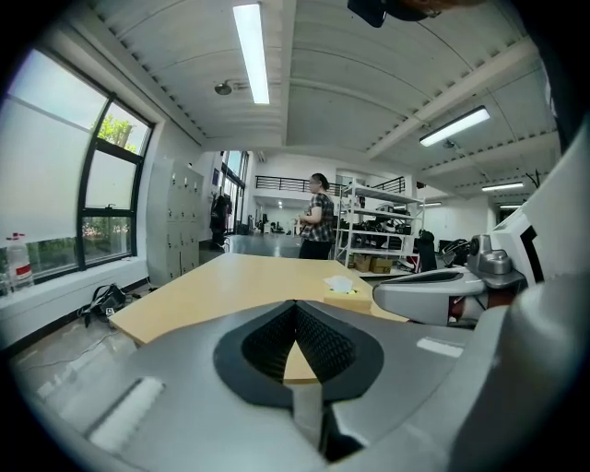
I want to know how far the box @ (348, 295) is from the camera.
0.42 meters

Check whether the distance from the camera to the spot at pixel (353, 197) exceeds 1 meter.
Yes

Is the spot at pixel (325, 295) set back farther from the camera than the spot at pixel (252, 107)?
No

